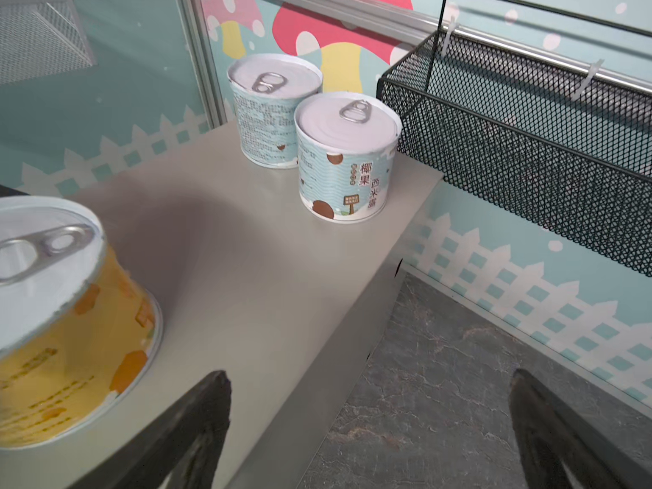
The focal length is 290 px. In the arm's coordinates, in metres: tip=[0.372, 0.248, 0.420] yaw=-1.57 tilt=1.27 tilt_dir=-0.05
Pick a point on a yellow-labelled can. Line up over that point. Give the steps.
Yellow-labelled can: at (48, 314)
Spot straight below the gripper: (347, 436)
Gap right in the picture ≈ -0.106 m
Gap up in the picture ≈ 0.017 m
Picture right, in the arm's axes = (cos(yaw), sin(yaw)) = (cos(-1.57), sin(-1.57)) = (0.001, -1.000)
Picture up, in the arm's axes = (-sin(yaw), cos(yaw)) = (1.000, 0.001)
Move = gap right · picture right + gap up · picture up = -0.106 · (0.001, -1.000) + 0.017 · (1.000, 0.001) = (0.017, 0.106) m
Goal = tip + move = (0.372, 0.248) + (0.017, 0.106) = (0.389, 0.354) m
Distance to move = √(0.017² + 0.106²) = 0.107 m
Lined up before moving (within 0.02 m)? 0.107 ≥ 0.02, so no
